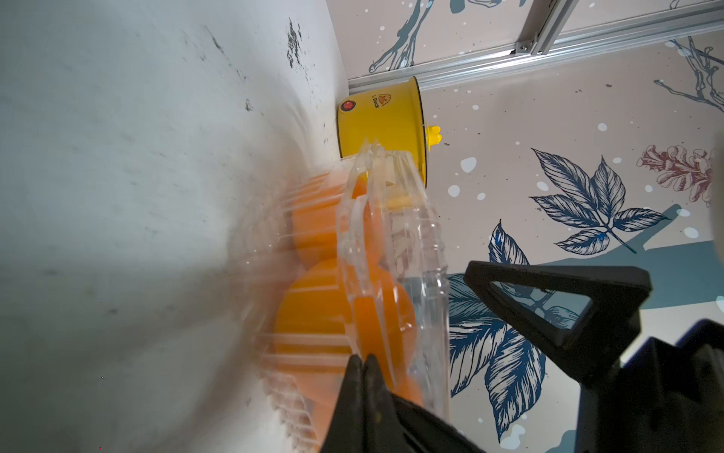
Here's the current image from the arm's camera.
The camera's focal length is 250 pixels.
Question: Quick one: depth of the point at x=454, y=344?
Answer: 45.3cm

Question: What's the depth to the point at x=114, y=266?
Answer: 6.6cm

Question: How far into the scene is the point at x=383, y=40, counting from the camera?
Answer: 52.7cm

